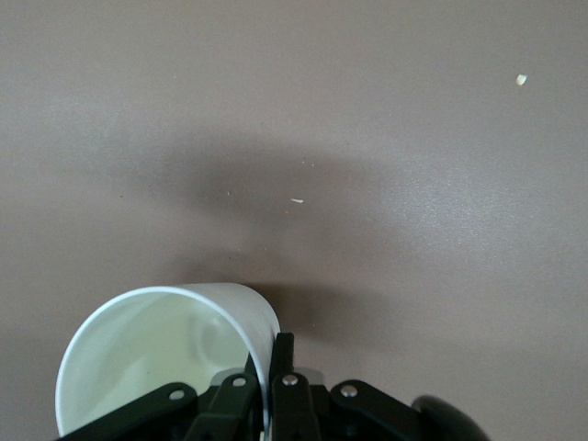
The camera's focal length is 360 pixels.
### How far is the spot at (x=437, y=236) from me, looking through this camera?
about 18.5cm

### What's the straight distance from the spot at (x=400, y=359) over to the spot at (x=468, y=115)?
about 13.3cm

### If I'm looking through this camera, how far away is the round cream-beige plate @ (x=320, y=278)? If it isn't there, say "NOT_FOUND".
NOT_FOUND

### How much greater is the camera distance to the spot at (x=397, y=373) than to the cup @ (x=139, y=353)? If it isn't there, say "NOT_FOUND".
about 3.0cm

